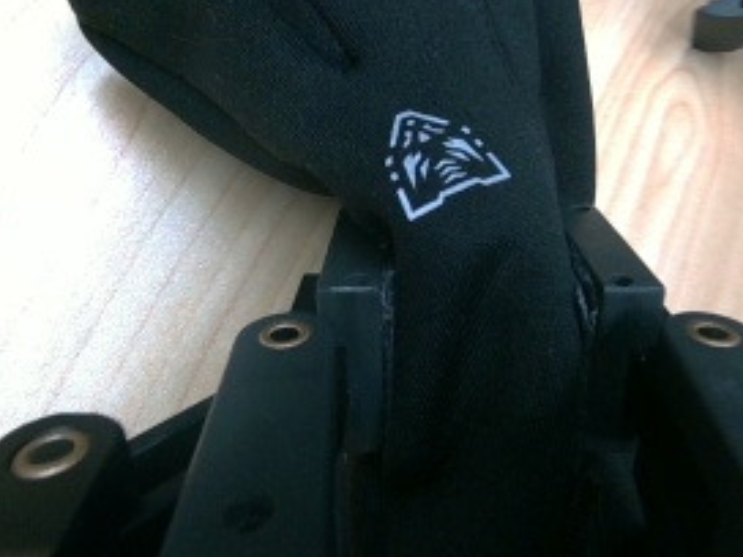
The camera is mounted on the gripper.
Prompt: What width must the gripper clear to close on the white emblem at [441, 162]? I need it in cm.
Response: 1.4 cm

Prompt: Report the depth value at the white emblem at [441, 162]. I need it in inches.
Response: 3.4 in or so.

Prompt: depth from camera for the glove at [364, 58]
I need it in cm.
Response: Around 9.1 cm.

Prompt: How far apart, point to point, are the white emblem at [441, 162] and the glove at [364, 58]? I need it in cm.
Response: I get 2.1 cm.

